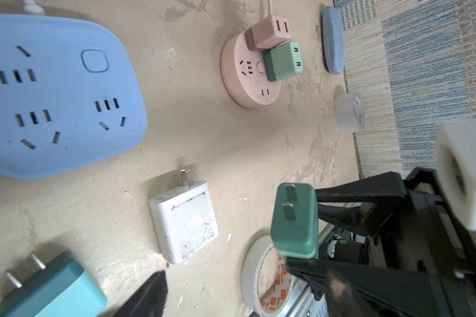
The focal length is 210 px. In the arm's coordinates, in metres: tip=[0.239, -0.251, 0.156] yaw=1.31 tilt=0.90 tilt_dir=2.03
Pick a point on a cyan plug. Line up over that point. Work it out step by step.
Cyan plug: at (59, 300)
Going straight down, the gripper lands at: (137, 206)
Gap right in the picture ≈ -0.055 m
Gap up in the picture ≈ -0.044 m
Picture right, in the arm's axes = (cos(yaw), sin(yaw)) = (cos(1.31), sin(1.31)) = (0.258, 0.966)
Picture up, in the arm's axes = (-sin(yaw), cos(yaw)) = (-0.966, 0.258)
Move = gap right × picture right + gap up × picture up = -0.055 × (0.258, 0.966) + (-0.044) × (-0.966, 0.258) = (0.028, -0.064) m
Goal = tip + move = (0.239, -0.251) + (0.028, -0.064) = (0.267, -0.315) m
Length of the move = √(0.028² + (-0.064)²) = 0.070 m
Already lined up (within 0.02 m)? 0.070 ≥ 0.02, so no
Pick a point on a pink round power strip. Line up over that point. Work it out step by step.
Pink round power strip: at (251, 88)
Going straight down, the gripper lands at: (137, 206)
Gap right in the picture ≈ 0.128 m
Gap up in the picture ≈ 0.127 m
Picture right, in the arm's axes = (cos(yaw), sin(yaw)) = (cos(1.31), sin(1.31)) = (0.258, 0.966)
Picture up, in the arm's axes = (-sin(yaw), cos(yaw)) = (-0.966, 0.258)
Move = gap right × picture right + gap up × picture up = 0.128 × (0.258, 0.966) + 0.127 × (-0.966, 0.258) = (-0.090, 0.156) m
Goal = tip + move = (0.239, -0.251) + (-0.090, 0.156) = (0.149, -0.095) m
Length of the move = √((-0.090)² + 0.156²) = 0.180 m
Already lined up (within 0.02 m)? 0.180 ≥ 0.02, so no
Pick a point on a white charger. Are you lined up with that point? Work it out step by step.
White charger: at (184, 219)
Going straight down, the gripper lands at: (137, 206)
Gap right in the picture ≈ 0.031 m
Gap up in the picture ≈ -0.011 m
Picture right, in the arm's axes = (cos(yaw), sin(yaw)) = (cos(1.31), sin(1.31)) = (0.258, 0.966)
Picture up, in the arm's axes = (-sin(yaw), cos(yaw)) = (-0.966, 0.258)
Move = gap right × picture right + gap up × picture up = 0.031 × (0.258, 0.966) + (-0.011) × (-0.966, 0.258) = (0.019, 0.027) m
Goal = tip + move = (0.239, -0.251) + (0.019, 0.027) = (0.258, -0.224) m
Length of the move = √(0.019² + 0.027²) = 0.033 m
Lined up (within 0.02 m)? 0.033 ≥ 0.02, so no
